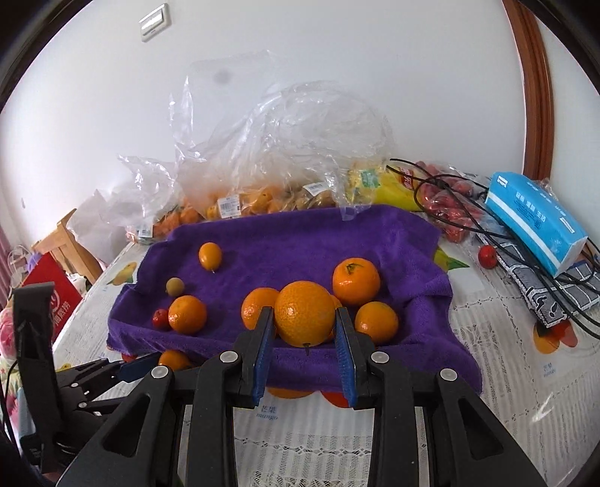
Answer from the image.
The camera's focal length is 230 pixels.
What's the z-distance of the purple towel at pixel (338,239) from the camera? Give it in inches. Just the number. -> 12
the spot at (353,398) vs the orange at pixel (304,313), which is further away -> orange at pixel (304,313)
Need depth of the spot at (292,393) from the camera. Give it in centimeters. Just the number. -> 16
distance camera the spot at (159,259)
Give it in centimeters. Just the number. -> 29
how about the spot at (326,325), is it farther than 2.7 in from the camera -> Yep
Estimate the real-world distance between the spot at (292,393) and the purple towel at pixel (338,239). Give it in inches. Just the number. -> 8
